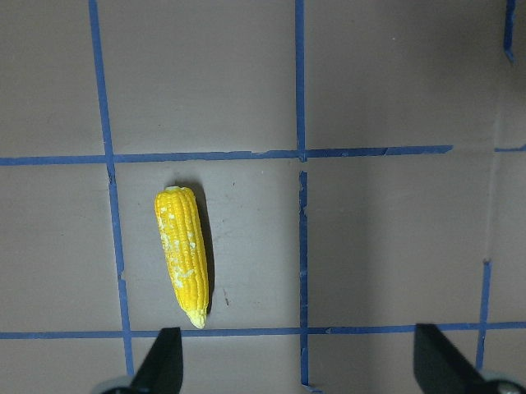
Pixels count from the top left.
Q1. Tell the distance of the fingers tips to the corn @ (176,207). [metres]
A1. Close to 0.302 m.

